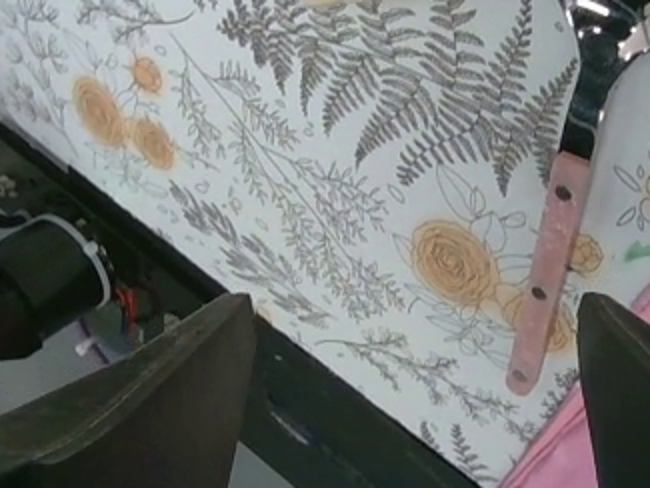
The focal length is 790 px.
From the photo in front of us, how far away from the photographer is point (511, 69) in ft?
0.823

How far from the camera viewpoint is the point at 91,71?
0.410 meters

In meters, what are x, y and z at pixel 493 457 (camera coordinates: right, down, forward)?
(0.078, 0.098, 0.359)

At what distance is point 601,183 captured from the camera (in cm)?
25.0

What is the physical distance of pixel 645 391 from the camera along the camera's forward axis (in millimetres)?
100

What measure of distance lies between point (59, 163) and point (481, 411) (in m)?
0.297

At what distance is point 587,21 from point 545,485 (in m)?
0.199

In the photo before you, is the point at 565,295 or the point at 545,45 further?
the point at 565,295

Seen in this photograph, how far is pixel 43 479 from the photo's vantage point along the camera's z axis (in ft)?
0.239

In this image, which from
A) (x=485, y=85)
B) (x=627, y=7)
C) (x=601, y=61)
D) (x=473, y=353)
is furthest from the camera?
(x=473, y=353)

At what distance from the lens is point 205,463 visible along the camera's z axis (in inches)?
4.80

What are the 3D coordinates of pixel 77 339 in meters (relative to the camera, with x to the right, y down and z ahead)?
(-0.177, 0.068, 0.597)

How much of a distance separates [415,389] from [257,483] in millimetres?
203

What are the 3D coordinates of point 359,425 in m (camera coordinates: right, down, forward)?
(0.019, 0.095, 0.419)

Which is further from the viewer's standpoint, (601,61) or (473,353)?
(473,353)

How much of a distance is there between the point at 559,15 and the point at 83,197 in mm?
329

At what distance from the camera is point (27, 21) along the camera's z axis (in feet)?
1.394

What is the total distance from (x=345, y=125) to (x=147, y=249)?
0.192 m

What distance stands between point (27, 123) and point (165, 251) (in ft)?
0.377

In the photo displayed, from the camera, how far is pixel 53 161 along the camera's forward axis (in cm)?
49.4

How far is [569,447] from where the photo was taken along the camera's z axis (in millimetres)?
301

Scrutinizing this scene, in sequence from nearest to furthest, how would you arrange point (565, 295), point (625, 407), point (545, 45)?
point (625, 407), point (545, 45), point (565, 295)

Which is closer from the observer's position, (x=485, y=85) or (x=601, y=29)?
(x=601, y=29)
